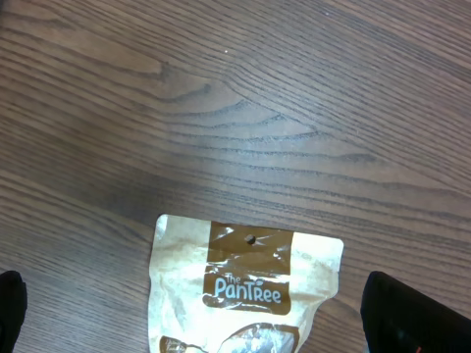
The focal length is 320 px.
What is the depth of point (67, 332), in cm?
27.1
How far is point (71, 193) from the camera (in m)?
0.25
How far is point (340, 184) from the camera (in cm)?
26.1
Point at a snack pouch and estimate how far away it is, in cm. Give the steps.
Pixel: (245, 278)
Opposite edges: (151, 282), (320, 304)
Size in the image = √((320 - 151)² + (304 - 282)²) = 170 px
True size ≈ 14.1 cm
Distance = focal length · true size / size in the image = 320 · 14.1 / 170 = 26.5 cm
